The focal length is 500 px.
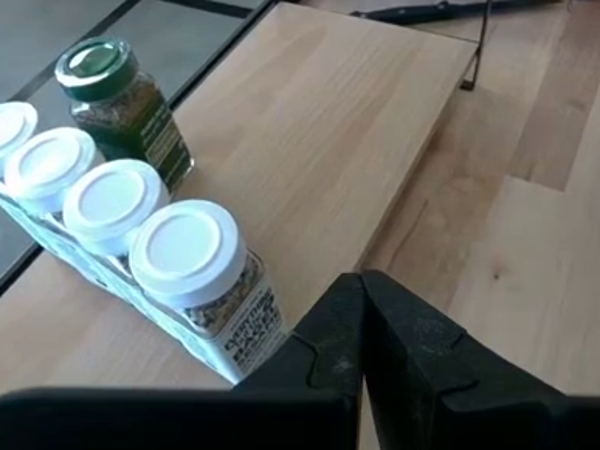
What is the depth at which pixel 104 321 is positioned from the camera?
0.31 m

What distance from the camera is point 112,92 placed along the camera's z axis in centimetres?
28.2

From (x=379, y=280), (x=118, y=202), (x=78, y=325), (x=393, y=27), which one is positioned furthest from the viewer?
(x=393, y=27)

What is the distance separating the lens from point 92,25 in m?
2.09

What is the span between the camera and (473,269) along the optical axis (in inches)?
13.48

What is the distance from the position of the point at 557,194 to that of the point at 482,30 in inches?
7.14

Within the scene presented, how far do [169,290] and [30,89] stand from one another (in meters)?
2.02

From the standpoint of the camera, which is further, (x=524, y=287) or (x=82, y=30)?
(x=82, y=30)

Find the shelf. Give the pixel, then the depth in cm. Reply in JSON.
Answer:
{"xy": [337, 128], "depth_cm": 37.3}

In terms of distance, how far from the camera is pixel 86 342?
1.002ft

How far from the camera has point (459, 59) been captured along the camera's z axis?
0.40 metres

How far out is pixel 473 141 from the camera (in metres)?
0.41

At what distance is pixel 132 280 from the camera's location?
23.0cm

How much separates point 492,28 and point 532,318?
30.7 cm

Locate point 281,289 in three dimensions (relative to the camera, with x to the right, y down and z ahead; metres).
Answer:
(-0.011, 0.038, 0.304)

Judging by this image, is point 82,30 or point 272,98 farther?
point 82,30

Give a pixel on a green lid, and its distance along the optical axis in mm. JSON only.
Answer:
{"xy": [98, 70], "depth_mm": 275}

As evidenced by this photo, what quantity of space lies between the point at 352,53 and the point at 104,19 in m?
2.03

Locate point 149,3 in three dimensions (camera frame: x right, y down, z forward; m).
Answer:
(-0.646, -0.950, 2.124)
